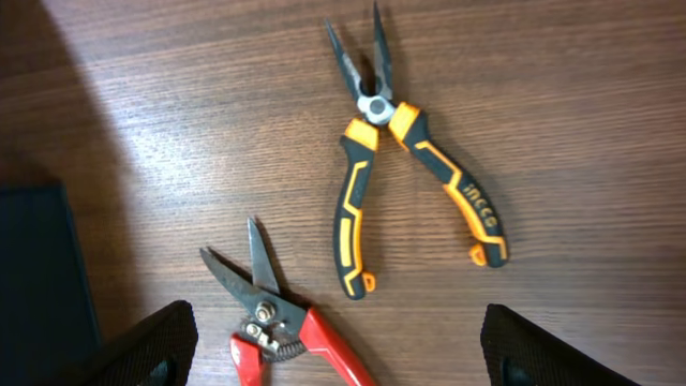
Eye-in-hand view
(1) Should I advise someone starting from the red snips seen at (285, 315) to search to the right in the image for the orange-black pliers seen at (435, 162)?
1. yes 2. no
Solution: 1
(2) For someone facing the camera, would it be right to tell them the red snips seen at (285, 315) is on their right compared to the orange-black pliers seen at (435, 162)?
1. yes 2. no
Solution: 1
